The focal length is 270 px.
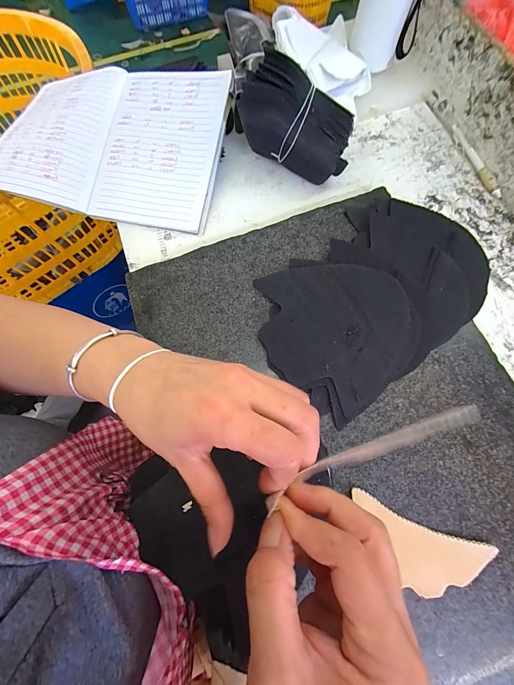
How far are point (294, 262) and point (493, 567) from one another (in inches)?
14.79

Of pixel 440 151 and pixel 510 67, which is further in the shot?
pixel 440 151

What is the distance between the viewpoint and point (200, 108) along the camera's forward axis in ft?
1.34

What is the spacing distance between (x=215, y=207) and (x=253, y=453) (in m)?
0.37

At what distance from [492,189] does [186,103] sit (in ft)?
1.53

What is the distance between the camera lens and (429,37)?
436mm

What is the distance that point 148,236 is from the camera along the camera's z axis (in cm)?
38.9

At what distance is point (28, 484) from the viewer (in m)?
0.17

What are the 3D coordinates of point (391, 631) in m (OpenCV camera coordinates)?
(0.057, 0.123, 0.109)

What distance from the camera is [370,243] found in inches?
13.63

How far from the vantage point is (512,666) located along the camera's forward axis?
228 millimetres

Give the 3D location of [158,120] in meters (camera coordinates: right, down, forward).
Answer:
(-0.149, -0.332, 0.412)

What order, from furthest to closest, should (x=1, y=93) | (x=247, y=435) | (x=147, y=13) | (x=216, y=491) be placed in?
(x=147, y=13)
(x=1, y=93)
(x=216, y=491)
(x=247, y=435)

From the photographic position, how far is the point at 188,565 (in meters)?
0.21

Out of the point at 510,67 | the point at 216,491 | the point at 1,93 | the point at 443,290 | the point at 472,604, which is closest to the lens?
the point at 216,491

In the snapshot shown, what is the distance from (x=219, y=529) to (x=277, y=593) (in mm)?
52

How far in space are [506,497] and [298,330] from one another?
26.8cm

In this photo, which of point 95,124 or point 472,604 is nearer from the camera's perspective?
point 472,604

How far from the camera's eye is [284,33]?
0.43m

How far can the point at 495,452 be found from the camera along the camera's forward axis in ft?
0.93

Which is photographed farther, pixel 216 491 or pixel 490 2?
pixel 490 2

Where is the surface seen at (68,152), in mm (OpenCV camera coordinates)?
(-275, -274, 391)

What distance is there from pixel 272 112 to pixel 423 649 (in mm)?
585
